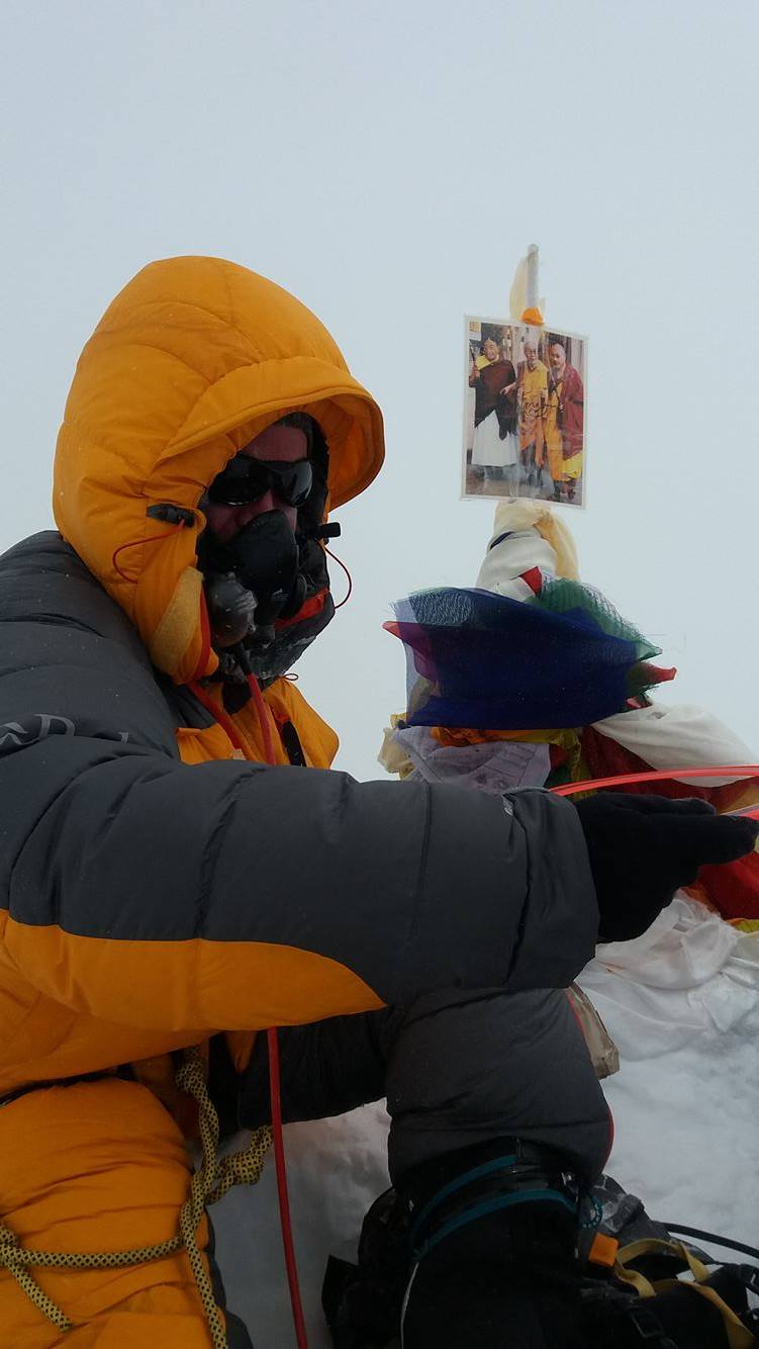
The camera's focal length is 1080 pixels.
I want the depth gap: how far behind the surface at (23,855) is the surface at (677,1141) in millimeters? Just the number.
406

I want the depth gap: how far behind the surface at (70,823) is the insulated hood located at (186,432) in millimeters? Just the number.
302

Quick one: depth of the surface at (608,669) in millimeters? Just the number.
1327

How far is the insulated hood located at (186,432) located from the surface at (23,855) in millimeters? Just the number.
443

